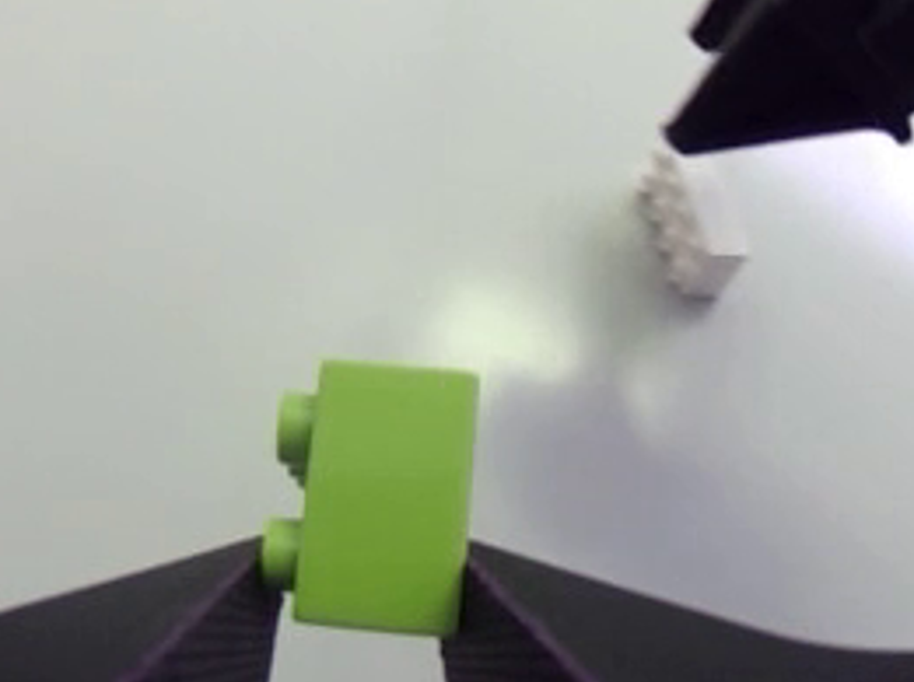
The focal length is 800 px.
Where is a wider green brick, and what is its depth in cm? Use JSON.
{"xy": [376, 435], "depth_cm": 10.3}
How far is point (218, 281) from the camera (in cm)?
30.4
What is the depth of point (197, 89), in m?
0.356
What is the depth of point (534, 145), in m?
0.347
